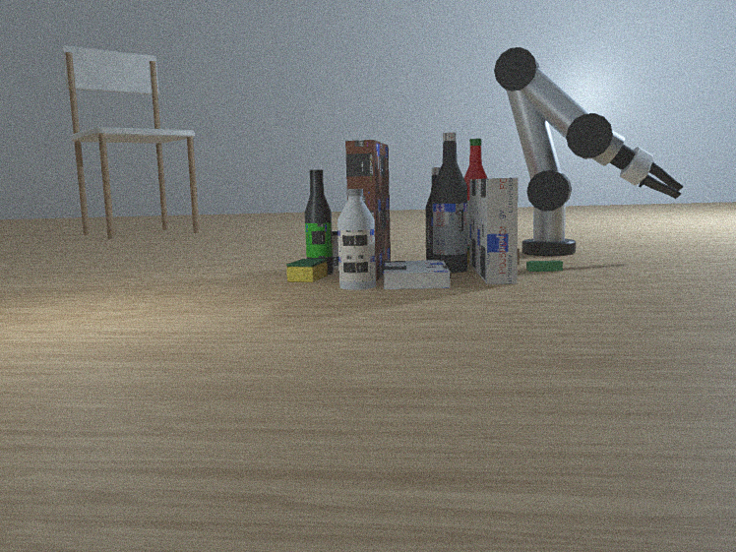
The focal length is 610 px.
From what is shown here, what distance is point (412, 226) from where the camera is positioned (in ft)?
9.20

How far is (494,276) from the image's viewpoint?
3.837ft

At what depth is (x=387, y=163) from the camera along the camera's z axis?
138.1 centimetres

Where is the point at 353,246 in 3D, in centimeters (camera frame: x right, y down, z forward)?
(-2.7, -5.5, 114.0)

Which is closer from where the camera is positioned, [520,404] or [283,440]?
[283,440]

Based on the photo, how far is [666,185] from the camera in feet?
4.91

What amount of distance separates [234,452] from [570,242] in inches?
51.60

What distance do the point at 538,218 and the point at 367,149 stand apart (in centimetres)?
60.7

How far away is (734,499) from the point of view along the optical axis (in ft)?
1.22

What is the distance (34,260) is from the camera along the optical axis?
1.82 meters

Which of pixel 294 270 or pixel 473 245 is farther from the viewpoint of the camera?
pixel 473 245

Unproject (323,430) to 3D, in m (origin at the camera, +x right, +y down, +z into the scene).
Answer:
(-0.036, 0.125, 0.492)

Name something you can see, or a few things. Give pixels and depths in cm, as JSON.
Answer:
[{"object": "sponge", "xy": [306, 270], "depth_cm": 125.1}, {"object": "box", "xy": [494, 229], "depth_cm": 115.6}, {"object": "bottle", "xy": [450, 210], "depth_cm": 131.5}]

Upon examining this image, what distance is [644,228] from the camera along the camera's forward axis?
7.695 ft

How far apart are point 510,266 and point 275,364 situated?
2.049 ft

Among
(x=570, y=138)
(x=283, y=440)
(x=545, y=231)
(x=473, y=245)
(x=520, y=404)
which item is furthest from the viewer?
(x=545, y=231)

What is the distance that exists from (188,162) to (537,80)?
1.73 m

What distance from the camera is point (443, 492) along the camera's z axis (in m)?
0.39
